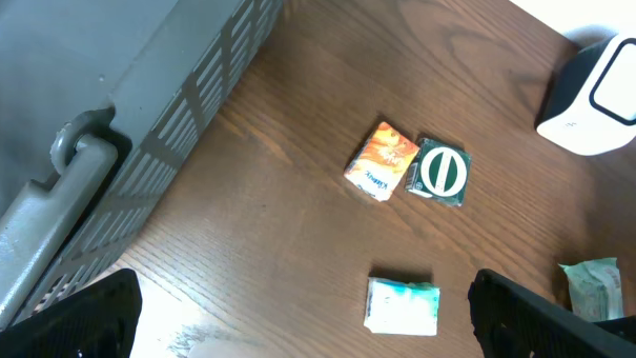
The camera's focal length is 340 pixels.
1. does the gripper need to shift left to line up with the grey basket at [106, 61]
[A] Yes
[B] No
A
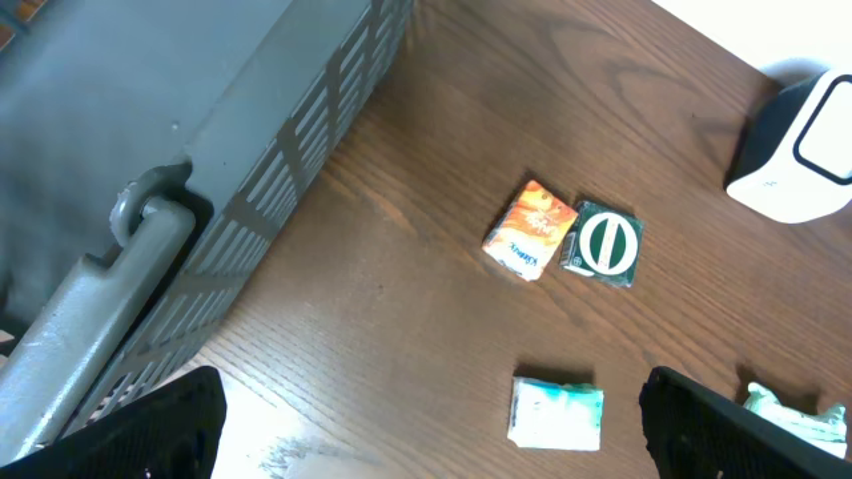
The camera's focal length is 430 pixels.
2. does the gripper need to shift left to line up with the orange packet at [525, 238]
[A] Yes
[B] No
B
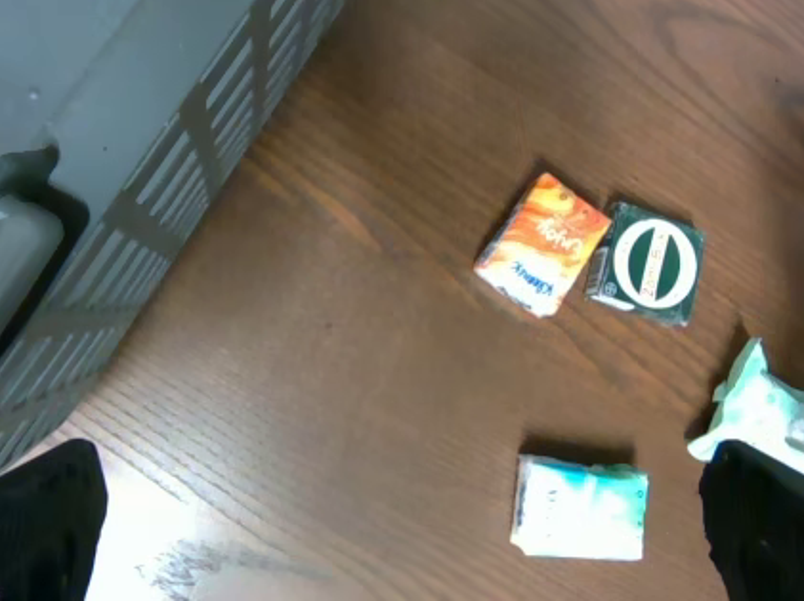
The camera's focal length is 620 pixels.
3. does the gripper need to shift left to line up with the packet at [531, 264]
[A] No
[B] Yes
A
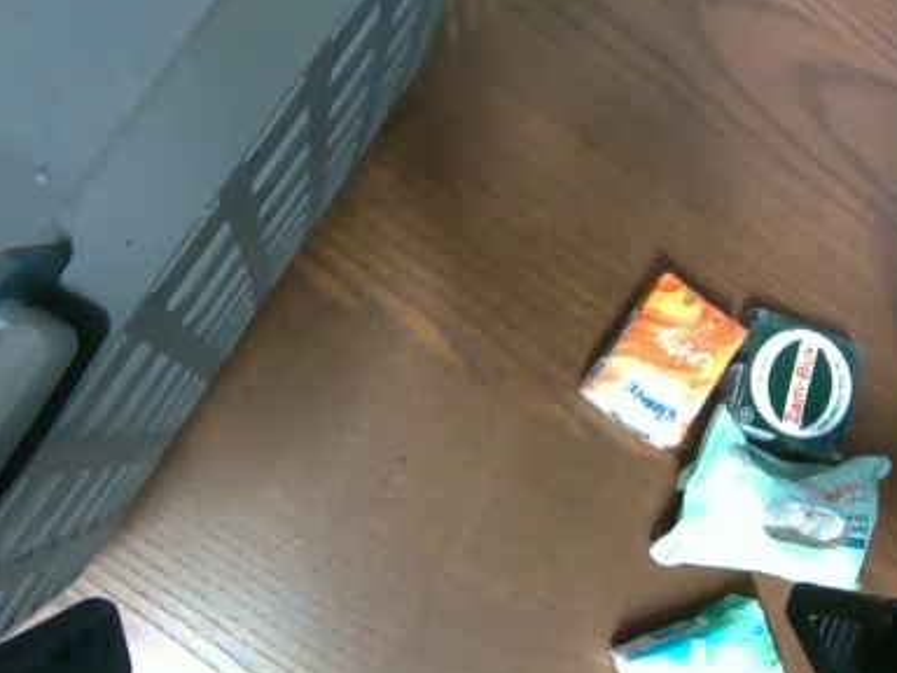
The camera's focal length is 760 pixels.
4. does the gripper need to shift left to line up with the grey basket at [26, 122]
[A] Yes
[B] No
A
